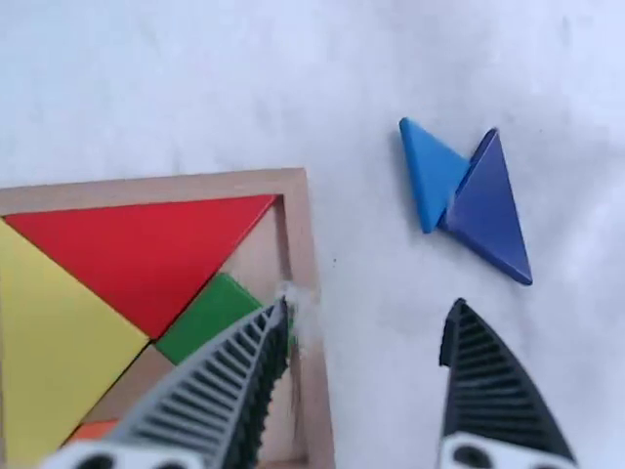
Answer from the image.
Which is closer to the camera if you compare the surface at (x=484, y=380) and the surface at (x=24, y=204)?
The surface at (x=484, y=380).
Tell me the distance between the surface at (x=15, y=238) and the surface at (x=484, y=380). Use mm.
Approx. 155 millimeters.
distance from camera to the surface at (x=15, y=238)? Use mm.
Approx. 154 millimeters.
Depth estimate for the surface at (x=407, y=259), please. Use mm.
Approx. 179 millimeters.
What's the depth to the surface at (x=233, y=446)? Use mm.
Approx. 82 millimeters.
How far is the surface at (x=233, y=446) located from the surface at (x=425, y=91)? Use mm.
Approx. 158 millimeters.
